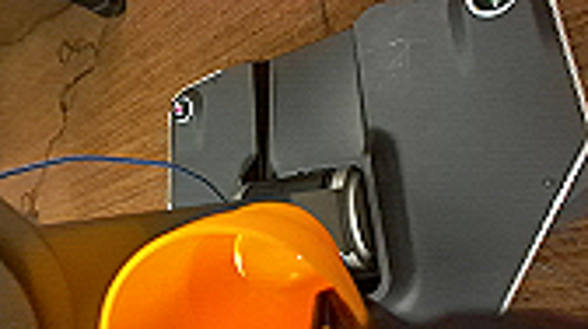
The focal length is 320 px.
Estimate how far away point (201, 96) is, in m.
0.636
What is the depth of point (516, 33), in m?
0.368
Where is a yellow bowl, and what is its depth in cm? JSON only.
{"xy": [236, 271], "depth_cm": 16.1}
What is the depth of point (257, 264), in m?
0.160
